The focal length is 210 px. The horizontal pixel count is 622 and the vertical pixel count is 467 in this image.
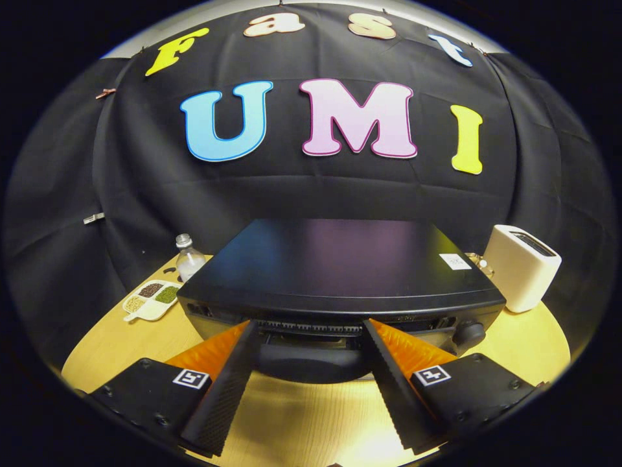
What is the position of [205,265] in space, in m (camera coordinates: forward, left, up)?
(0.214, 0.117, -0.040)

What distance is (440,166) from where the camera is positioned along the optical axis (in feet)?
1.921

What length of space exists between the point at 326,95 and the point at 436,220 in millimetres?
596

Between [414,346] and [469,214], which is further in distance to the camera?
[469,214]

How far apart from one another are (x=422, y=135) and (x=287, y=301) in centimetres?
69.7

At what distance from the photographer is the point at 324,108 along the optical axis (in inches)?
21.47

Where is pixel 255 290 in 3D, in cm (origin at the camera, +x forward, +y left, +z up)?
(17.4, 4.8, -5.7)

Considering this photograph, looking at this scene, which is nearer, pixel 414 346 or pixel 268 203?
pixel 414 346

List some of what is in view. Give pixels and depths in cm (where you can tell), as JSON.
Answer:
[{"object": "toaster oven", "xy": [334, 266], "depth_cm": 20.8}, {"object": "cream slot toaster", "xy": [521, 266]}, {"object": "round knob", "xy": [469, 333], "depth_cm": 13.7}, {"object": "round wooden table", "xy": [110, 344]}, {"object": "small white sticker", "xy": [455, 262], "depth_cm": 20.2}, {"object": "white divided tray", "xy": [151, 300], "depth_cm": 37.4}]

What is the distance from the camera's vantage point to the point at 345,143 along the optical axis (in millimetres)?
588

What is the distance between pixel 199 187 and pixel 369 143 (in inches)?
22.29

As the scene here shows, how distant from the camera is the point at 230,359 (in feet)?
0.281

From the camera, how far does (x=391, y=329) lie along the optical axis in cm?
12.2

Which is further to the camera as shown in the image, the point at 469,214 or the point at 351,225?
the point at 469,214

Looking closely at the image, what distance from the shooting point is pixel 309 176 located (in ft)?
2.047

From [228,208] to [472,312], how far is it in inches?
27.10

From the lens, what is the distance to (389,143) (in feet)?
1.889

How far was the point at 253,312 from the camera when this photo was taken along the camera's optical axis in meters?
0.156
